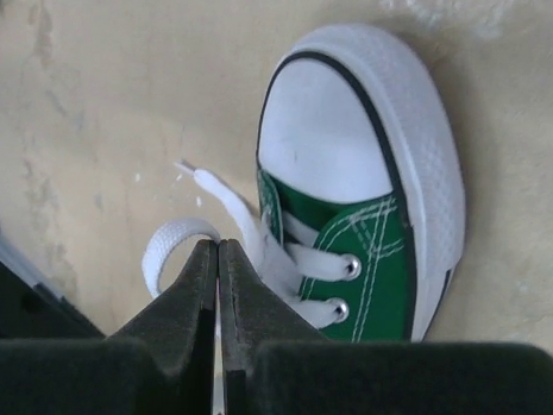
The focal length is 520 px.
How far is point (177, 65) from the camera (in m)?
0.298
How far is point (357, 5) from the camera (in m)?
0.199
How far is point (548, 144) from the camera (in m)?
0.165
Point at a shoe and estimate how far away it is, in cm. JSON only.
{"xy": [352, 245], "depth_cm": 18.2}
